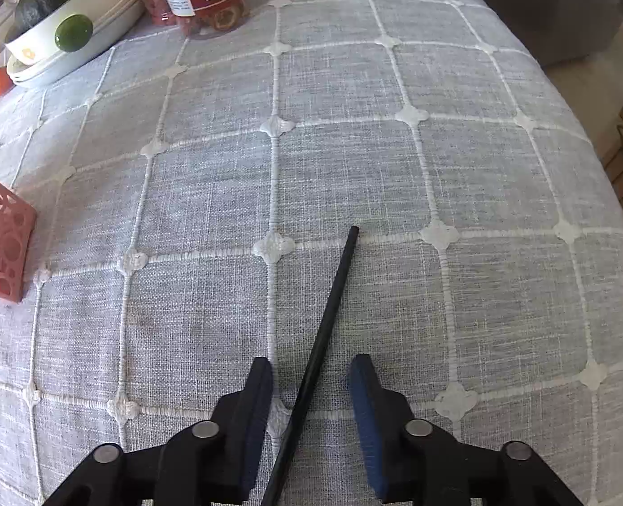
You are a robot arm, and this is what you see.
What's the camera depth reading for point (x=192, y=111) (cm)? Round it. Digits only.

17

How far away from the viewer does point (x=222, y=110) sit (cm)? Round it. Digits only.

17

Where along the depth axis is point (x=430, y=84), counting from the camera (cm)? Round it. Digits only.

17

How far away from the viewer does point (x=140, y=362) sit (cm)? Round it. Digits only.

13

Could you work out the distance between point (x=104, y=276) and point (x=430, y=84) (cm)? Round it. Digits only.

21

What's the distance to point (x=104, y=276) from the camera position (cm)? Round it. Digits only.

14

